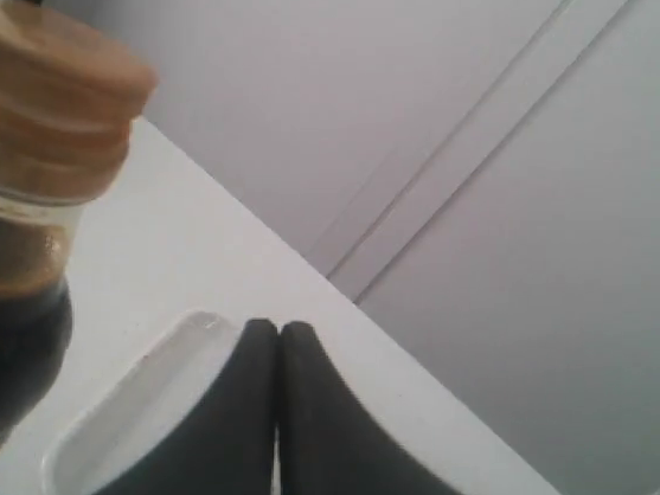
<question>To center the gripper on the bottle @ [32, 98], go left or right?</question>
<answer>Left</answer>
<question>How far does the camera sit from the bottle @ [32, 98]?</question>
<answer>108 mm</answer>
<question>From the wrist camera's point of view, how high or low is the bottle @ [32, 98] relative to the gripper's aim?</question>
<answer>53 mm up</answer>
